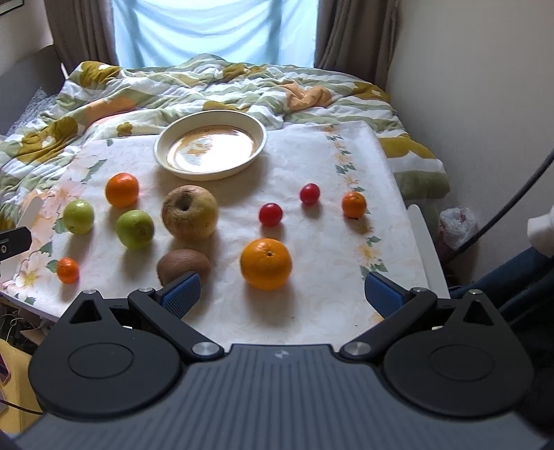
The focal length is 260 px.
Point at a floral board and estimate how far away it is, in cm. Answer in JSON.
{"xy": [312, 312], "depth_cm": 26.8}
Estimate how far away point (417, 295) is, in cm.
8.2
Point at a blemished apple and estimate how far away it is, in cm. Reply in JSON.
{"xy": [189, 212], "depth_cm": 28.2}
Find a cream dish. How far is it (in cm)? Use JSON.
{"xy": [163, 158], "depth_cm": 39.6}
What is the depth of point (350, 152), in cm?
45.9
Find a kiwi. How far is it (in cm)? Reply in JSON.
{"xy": [184, 264], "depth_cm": 25.7}
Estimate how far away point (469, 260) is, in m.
0.693
